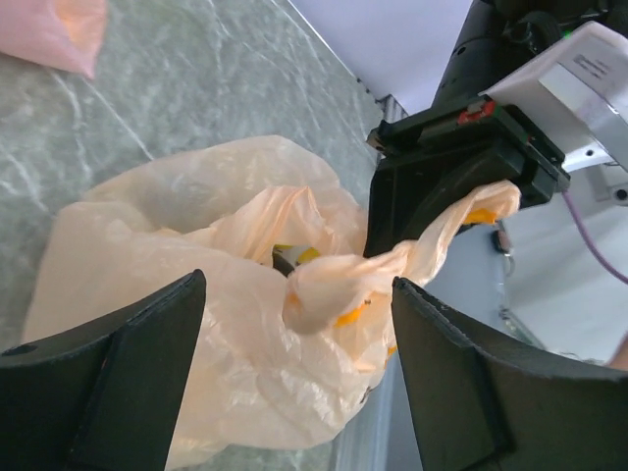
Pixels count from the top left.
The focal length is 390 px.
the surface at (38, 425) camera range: 6.2 centimeters.
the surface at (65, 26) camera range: 28.1 centimeters.
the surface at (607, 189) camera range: 84.1 centimeters.
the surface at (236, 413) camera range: 21.1 centimeters.
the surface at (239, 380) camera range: 20.6 centimeters.
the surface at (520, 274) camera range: 143.8 centimeters.
